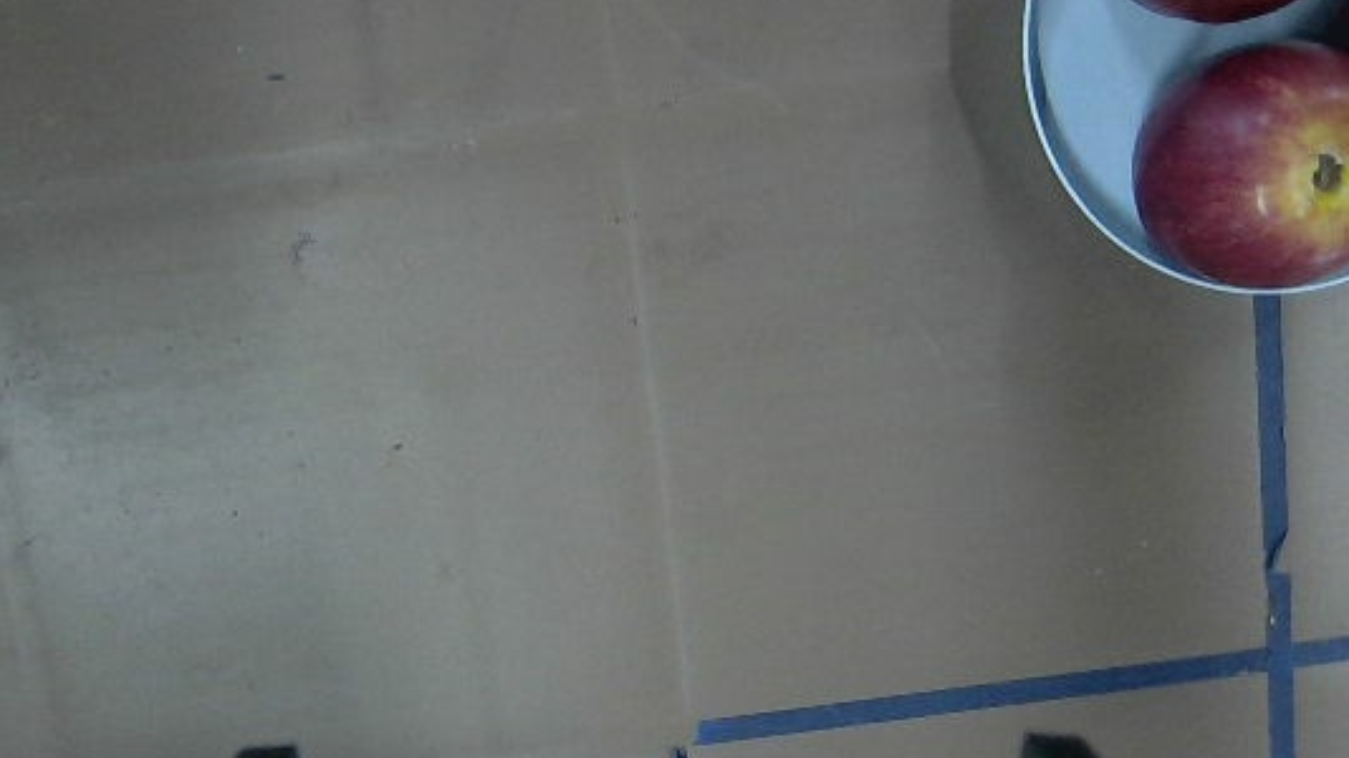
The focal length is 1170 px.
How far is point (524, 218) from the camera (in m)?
0.429
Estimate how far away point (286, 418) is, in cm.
43.8
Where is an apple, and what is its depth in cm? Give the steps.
Position in the image: (1254, 145)
Opposite edges: (1251, 49), (1251, 286)
Apparent size = 286 - 49 = 237 px
Physical size ≈ 7.7 cm
Depth = focal length × physical size / apparent size = 1170 × 7.7 / 237 = 38.0 cm
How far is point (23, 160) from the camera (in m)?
0.422
